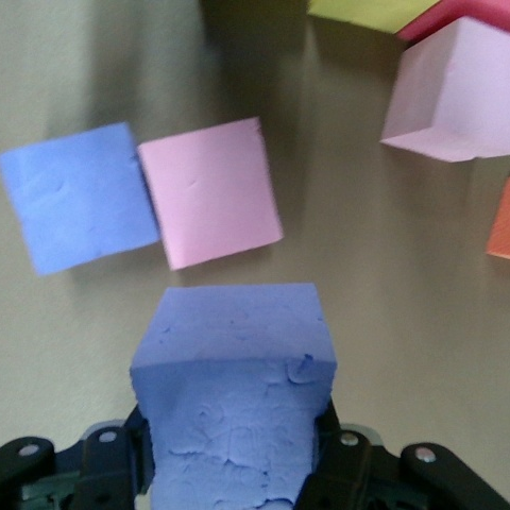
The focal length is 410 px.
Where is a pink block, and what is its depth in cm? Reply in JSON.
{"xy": [208, 177], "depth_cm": 20.4}
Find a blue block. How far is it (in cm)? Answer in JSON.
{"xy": [75, 188], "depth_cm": 19.4}
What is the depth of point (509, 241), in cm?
29.4
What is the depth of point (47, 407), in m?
0.258
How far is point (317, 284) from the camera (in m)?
0.289
